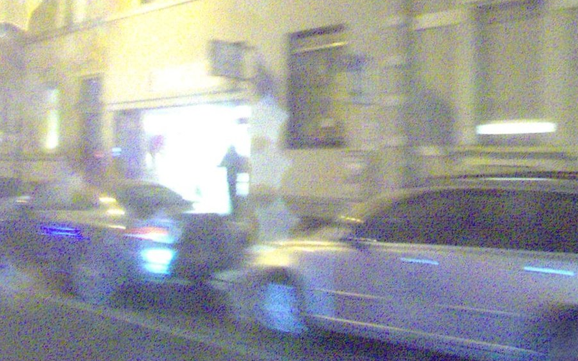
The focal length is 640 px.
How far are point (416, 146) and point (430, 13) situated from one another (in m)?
2.01

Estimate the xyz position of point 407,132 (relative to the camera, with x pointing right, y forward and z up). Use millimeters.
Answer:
(1852, 9934, 732)

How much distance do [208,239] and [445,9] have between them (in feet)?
16.6

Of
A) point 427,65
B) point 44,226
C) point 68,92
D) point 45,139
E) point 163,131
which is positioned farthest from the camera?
point 45,139

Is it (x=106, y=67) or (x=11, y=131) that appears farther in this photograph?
(x=11, y=131)

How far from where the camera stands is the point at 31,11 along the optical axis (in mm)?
19022

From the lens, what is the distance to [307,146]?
38.1 ft

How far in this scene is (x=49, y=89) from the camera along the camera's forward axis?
61.2ft

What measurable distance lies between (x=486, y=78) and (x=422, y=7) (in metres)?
1.52

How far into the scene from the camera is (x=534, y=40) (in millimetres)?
8818

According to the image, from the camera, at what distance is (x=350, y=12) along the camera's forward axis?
10.7m

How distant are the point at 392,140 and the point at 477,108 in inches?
55.5

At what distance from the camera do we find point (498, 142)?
924 centimetres

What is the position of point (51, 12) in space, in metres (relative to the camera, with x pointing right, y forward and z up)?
(-6.76, 18.28, 4.67)

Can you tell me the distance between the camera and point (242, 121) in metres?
13.7

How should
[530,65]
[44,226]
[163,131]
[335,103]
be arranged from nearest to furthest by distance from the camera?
[44,226] < [530,65] < [335,103] < [163,131]

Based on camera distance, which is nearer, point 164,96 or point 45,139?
point 164,96

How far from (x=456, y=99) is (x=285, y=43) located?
364cm

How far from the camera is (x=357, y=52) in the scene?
379 inches

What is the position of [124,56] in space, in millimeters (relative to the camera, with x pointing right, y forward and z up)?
(-4003, 15628, 2948)

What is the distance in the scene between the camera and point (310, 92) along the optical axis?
12.3 meters

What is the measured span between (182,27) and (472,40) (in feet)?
23.1
